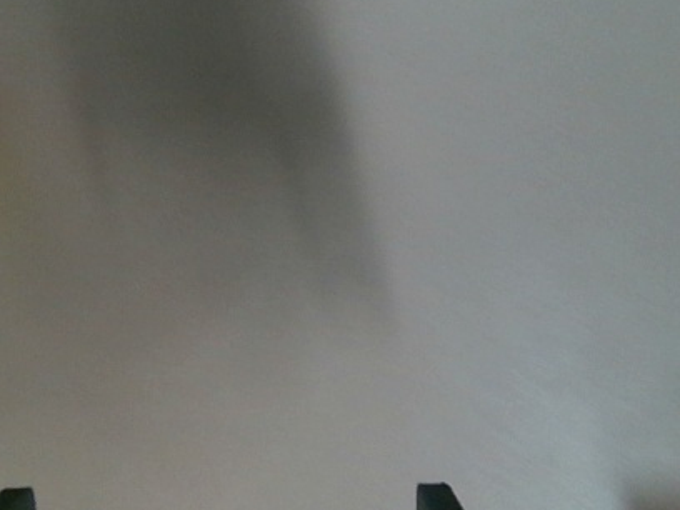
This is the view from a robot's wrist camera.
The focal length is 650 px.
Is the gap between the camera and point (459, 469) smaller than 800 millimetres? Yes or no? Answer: Yes.
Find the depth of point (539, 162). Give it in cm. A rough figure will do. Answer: 31 centimetres.
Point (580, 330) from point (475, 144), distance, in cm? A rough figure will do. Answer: 10 centimetres.
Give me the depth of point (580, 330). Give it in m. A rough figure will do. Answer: 0.31 metres.
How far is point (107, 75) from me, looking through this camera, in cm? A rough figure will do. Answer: 33 centimetres.
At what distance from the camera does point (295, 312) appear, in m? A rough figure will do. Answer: 0.33 metres.
